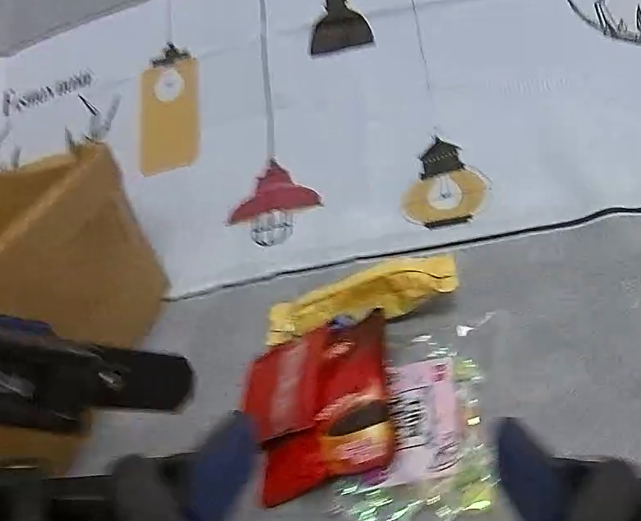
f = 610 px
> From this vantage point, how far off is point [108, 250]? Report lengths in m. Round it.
0.41 meters, roughly.
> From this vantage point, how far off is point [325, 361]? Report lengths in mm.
Point [325, 361] sits about 328 millimeters away.
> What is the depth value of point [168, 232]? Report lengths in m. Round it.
Approximately 0.51 meters.
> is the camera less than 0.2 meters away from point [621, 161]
No.
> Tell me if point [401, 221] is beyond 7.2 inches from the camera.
Yes.
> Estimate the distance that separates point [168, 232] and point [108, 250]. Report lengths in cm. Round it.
The distance is about 10 centimeters.
